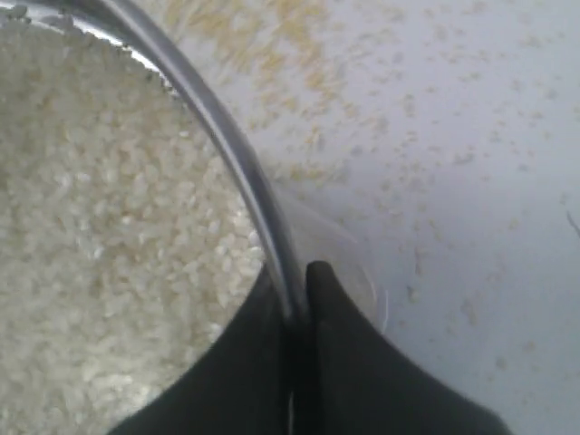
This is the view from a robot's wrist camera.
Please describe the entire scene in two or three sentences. A shiny metal container with a curved rim occupies the left side of the view and holds many pale, rice-like grains. Beside it is a light-coloured surface marked with yellowish-brown specks, along with a translucent, rounded item partly hidden by the rim. The dark fingers of a gripper are visible at the bottom, by the rim.
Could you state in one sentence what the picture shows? The picture shows a close view of a dark gripper at the rim of a metal container of pale, rice-like grains, next to a speckled light surface.
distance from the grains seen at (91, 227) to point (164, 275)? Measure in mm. 27
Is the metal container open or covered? Open
